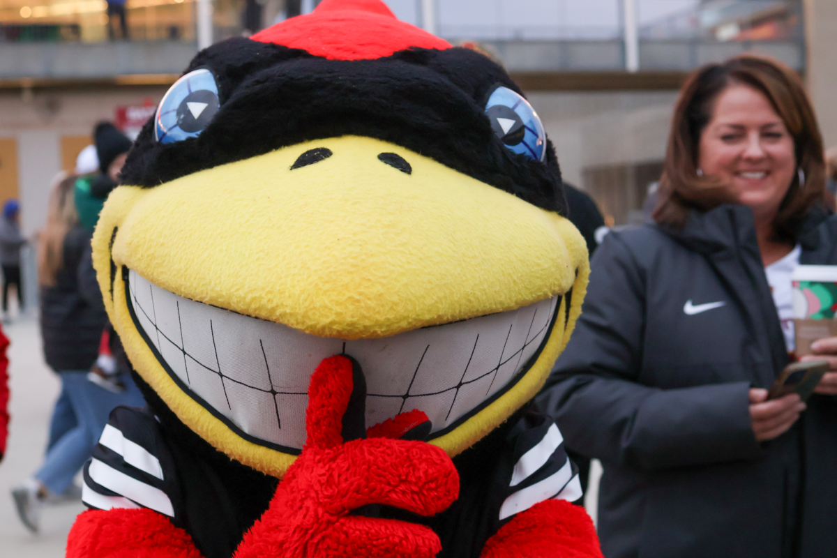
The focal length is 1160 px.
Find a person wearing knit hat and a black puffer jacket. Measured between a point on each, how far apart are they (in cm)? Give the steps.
Person wearing knit hat: pixel (85, 187), depth ≈ 472.0 cm
Black puffer jacket: pixel (72, 309), depth ≈ 505.4 cm
Gap across the image ≈ 52.7 cm
Depth gap = 505.4 - 472.0 = 33.4 cm
Total distance = √(gap across the image² + depth gap²) = √(52.7² + 33.4²) = 62.4 cm
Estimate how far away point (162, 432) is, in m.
2.365
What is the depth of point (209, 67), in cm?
232.1
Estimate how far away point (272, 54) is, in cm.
231.4
